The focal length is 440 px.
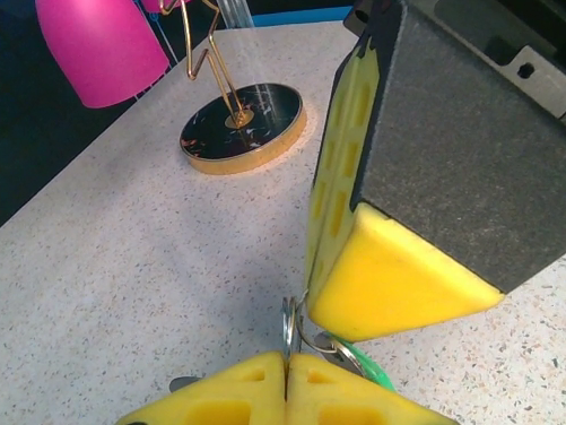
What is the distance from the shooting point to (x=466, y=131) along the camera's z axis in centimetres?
7.8

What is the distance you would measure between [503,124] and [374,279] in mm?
37

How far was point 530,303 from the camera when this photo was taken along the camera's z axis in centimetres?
28.9

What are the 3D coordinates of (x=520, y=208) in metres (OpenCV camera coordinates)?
(0.044, -0.001, 0.080)

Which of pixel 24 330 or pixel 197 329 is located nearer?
pixel 197 329

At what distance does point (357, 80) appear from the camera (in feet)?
0.321

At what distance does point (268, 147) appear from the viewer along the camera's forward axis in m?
0.477

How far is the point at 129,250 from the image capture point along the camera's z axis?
1.470ft

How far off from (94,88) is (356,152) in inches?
13.15

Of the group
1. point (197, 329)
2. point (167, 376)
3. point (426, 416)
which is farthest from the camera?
point (197, 329)

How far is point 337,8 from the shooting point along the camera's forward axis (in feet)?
2.483

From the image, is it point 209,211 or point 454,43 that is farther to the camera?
point 209,211

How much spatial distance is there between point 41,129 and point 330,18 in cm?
48.2

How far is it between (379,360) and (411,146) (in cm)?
24.5

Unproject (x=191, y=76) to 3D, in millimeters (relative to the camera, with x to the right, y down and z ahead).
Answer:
(-85, -126, 409)

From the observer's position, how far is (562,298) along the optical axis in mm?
285

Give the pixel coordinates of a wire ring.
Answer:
(289, 329)

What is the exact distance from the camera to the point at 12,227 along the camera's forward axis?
54.4cm
